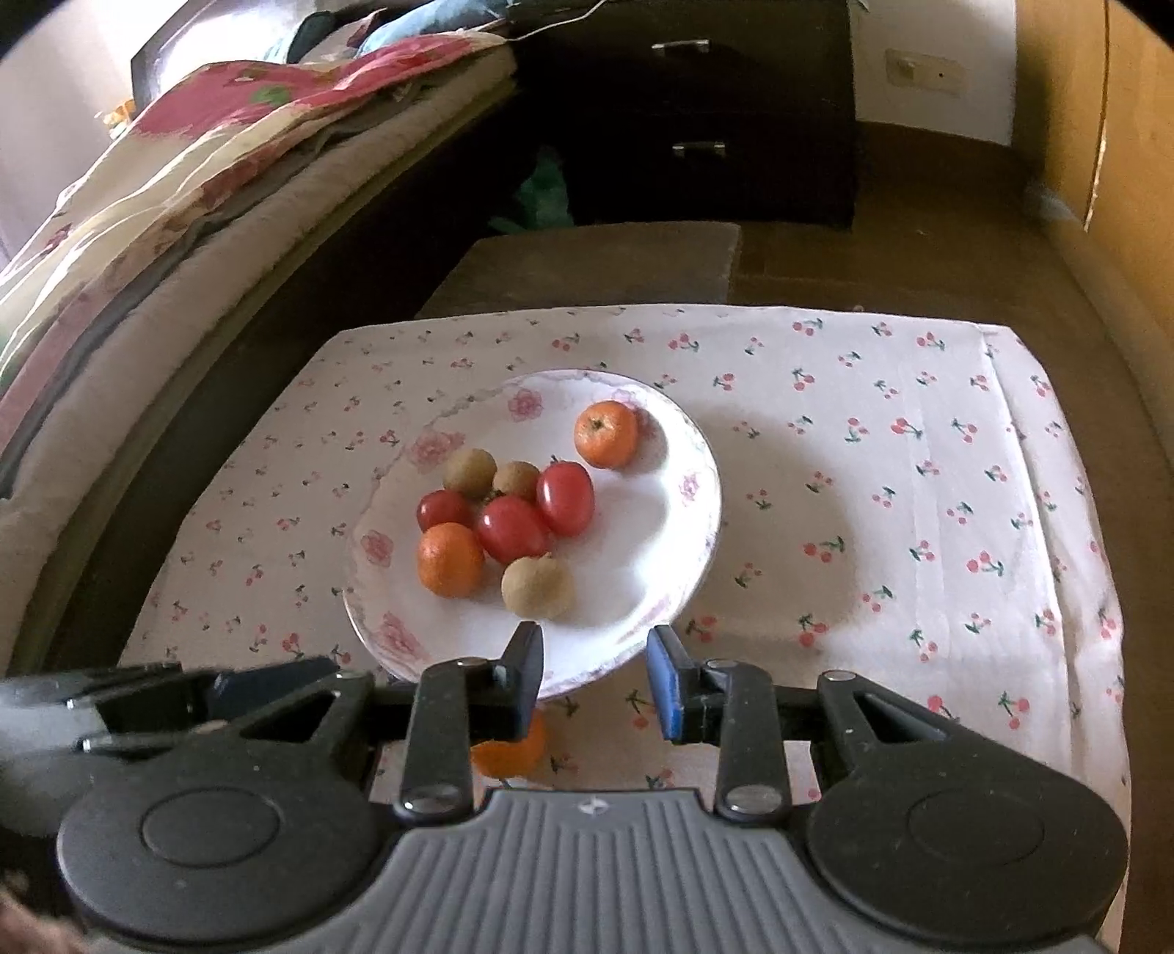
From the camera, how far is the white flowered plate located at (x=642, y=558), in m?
about 0.249 meters
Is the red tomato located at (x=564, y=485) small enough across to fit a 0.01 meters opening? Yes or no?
no
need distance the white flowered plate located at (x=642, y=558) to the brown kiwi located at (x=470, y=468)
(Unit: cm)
about 10.1 centimeters
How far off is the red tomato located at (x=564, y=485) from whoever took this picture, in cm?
about 25.4 centimeters
